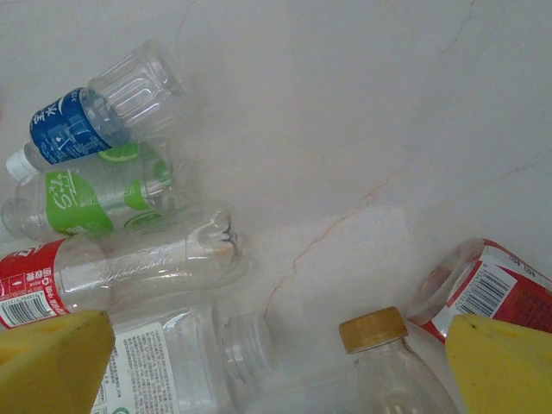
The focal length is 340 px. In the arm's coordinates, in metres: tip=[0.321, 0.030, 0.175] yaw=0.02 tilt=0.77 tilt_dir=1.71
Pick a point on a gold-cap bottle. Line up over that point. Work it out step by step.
Gold-cap bottle: at (372, 329)
Going straight down, the gripper lands at: (305, 318)
Offset right in the picture ~ 0.042 m
Offset up in the picture ~ -0.006 m
Picture right, in the arm's axes = (cos(yaw), sin(yaw)) = (cos(0.02), sin(0.02)) = (1.000, 0.020)
Picture up, in the arm's axes = (-sin(yaw), cos(yaw)) = (-0.020, 1.000)
Move = offset right * picture right + offset up * picture up = 0.042 * (1.000, 0.020) + (-0.006) * (-0.020, 1.000) = (0.042, -0.005) m
Target = tip + move = (0.321, 0.030) + (0.042, -0.005) = (0.363, 0.025) m
Length of the move = sqrt(0.042**2 + (-0.005)**2) = 0.042 m
Lined up already (within 0.02 m)? 0.042 >= 0.02, so no
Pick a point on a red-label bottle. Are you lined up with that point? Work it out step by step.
Red-label bottle: at (496, 289)
Going straight down, the gripper lands at: (305, 318)
Offset right in the picture ~ 0.103 m
Offset up in the picture ~ 0.016 m
Picture right, in the arm's axes = (cos(yaw), sin(yaw)) = (cos(0.02), sin(0.02)) = (1.000, 0.020)
Picture up, in the arm's axes = (-sin(yaw), cos(yaw)) = (-0.020, 1.000)
Move = offset right * picture right + offset up * picture up = 0.103 * (1.000, 0.020) + 0.016 * (-0.020, 1.000) = (0.103, 0.018) m
Target = tip + move = (0.321, 0.030) + (0.103, 0.018) = (0.424, 0.048) m
Length of the move = sqrt(0.103**2 + 0.018**2) = 0.105 m
Lined up (within 0.02 m)? 0.105 >= 0.02, so no
